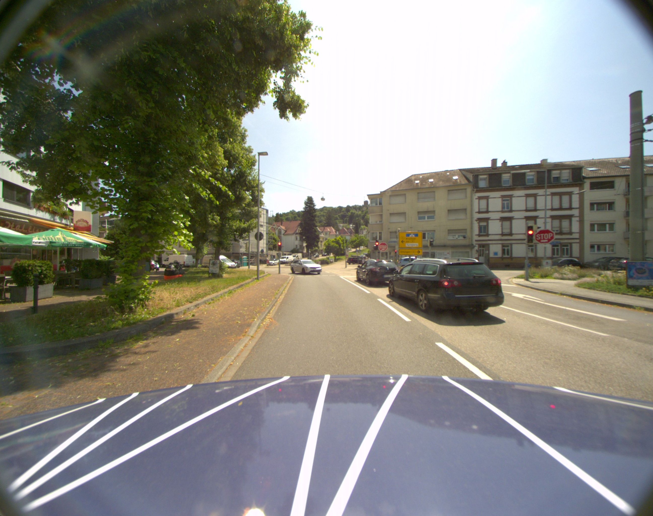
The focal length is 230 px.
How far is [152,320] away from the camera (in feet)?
17.0

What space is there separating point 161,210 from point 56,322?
10.3 feet

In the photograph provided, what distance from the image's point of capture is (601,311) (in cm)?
697

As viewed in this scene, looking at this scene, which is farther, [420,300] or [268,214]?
[268,214]

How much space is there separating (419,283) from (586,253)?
39.8 meters

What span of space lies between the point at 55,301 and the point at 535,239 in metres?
23.5

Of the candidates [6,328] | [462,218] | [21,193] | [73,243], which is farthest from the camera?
[462,218]

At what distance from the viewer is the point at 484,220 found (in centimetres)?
3283

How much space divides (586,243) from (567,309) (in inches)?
1414

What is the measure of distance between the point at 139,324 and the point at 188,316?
1.29m

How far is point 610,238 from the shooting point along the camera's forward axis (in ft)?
98.6

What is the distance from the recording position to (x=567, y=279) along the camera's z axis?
14598 millimetres

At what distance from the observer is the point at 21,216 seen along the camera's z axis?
38.6 ft

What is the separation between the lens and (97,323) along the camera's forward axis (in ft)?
15.5

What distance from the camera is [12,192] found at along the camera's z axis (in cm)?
1340

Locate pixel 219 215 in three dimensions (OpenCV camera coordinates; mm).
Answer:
(-7129, -2998, 15100)

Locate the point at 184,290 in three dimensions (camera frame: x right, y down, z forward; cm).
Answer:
(-612, 130, 983)

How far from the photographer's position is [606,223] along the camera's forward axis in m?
30.2

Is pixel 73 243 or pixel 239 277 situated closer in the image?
pixel 73 243

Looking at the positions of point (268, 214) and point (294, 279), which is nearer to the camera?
point (294, 279)

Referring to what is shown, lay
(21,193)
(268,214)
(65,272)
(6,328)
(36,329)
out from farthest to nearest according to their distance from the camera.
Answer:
(268,214) → (21,193) → (65,272) → (6,328) → (36,329)

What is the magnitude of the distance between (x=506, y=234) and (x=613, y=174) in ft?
48.2

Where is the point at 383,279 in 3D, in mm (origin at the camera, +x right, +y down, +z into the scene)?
(2856, 944, 11777)
